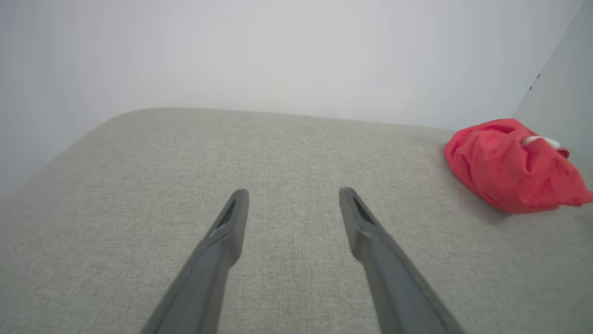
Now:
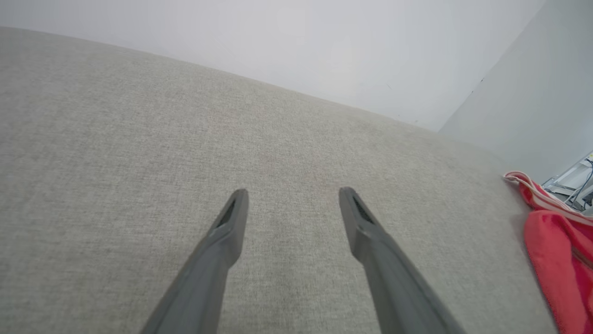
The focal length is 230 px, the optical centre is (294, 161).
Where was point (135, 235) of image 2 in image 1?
[284, 219]
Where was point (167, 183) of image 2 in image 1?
[292, 191]
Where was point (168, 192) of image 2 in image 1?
[294, 196]
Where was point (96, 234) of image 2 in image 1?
[265, 219]
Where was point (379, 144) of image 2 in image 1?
[434, 153]
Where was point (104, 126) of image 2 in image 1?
[246, 162]
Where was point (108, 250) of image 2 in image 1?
[274, 227]
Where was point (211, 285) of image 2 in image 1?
on the gripper
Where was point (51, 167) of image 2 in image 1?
[229, 187]
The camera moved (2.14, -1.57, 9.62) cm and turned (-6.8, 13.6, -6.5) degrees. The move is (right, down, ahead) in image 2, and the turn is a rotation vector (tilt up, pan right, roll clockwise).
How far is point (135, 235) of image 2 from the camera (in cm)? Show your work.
Same point in image 1: (284, 219)
Lens distortion: small
Corrected for the turn = (284, 219) rotated by (6.8, -13.6, 6.5) degrees = (223, 188)
Disparity in x = 223 − 135 = 88 px
Pixels from centre = 223 − 294 = -71 px
Depth = (focal length × move right − pixels from centre × move ahead) / disparity = (230 × 2.14 − (-71) × 9.62) / 88 = (492.2 − (-683.02)) / 88 = 1175.22 / 88 = 13.4 cm
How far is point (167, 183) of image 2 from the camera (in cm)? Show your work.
Same point in image 1: (292, 191)
Lens distortion: small
Corrected for the turn = (292, 191) rotated by (6.8, -13.6, 6.5) degrees = (235, 160)
Disparity in x = 235 − 167 = 68 px
Pixels from centre = 235 − 294 = -59 px
Depth = (focal length × move right − pixels from centre × move ahead) / disparity = (230 × 2.14 − (-59) × 9.62) / 68 = (492.2 − (-567.58)) / 68 = 1059.78 / 68 = 15.6 cm
